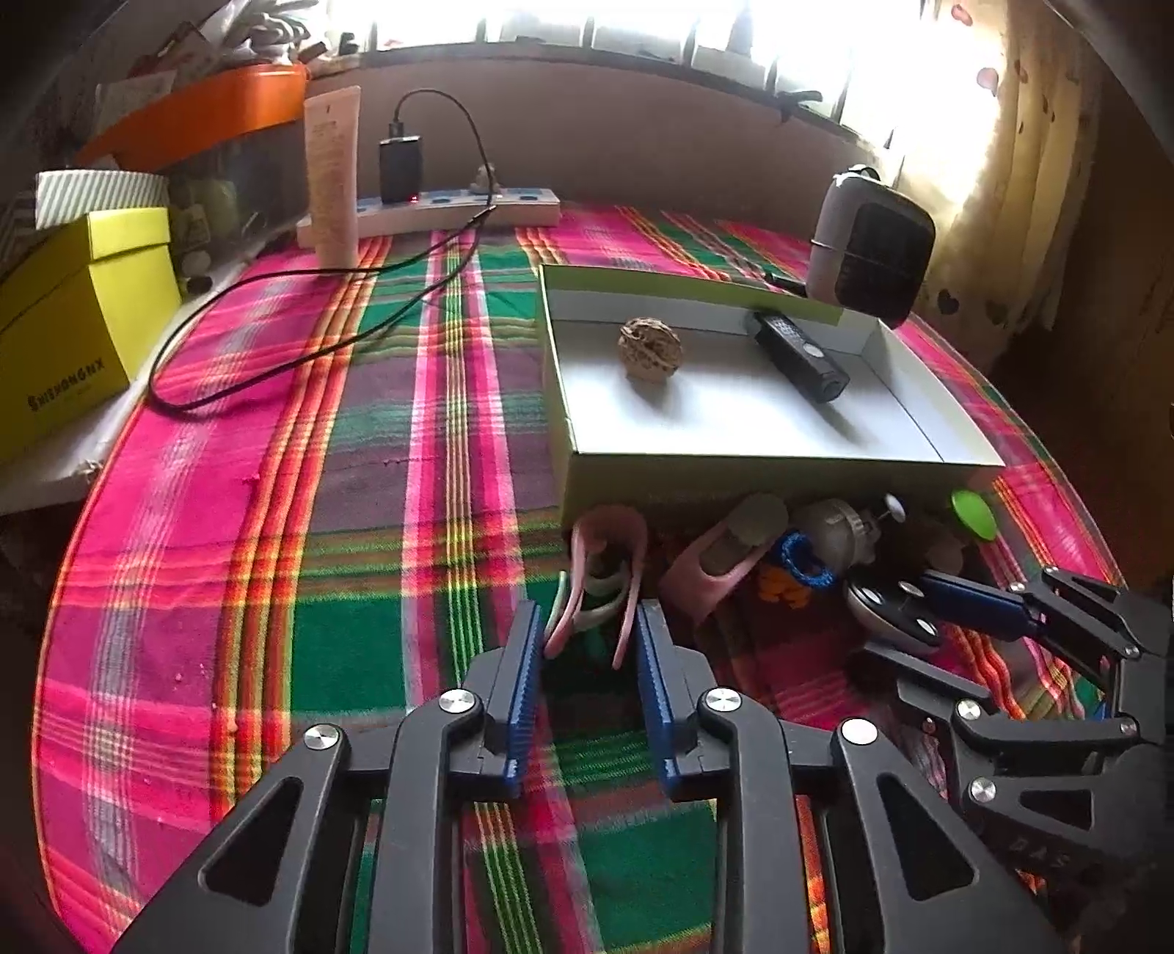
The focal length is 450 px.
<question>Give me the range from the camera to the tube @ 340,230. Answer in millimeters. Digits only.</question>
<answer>248</answer>
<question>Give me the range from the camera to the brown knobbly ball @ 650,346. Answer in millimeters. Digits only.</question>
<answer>196</answer>
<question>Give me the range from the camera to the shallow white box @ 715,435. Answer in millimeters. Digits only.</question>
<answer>194</answer>
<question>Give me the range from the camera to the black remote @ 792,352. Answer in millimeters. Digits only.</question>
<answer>220</answer>
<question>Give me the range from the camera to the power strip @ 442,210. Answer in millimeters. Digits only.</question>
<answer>335</answer>
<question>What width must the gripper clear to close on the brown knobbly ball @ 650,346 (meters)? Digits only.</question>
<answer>0.031</answer>
